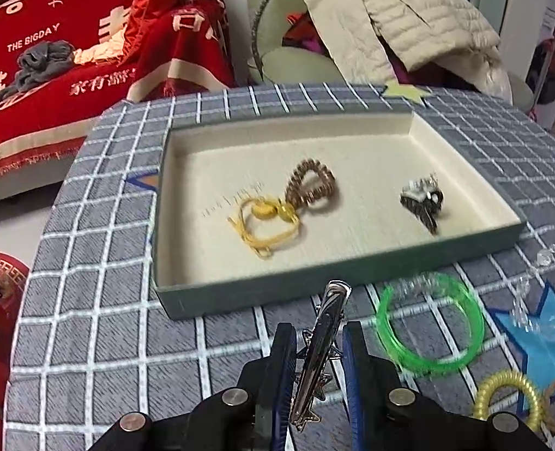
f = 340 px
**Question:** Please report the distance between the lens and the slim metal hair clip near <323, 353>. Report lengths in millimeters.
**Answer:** ~115 mm

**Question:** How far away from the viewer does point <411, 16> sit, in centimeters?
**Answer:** ~63.8 cm

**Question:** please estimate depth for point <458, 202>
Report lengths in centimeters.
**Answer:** ~29.4 cm

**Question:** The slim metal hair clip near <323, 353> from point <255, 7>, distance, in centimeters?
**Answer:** ~129.9 cm

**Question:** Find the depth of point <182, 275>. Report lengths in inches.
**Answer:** ~9.1 in

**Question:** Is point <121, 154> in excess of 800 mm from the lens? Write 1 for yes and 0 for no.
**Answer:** 0

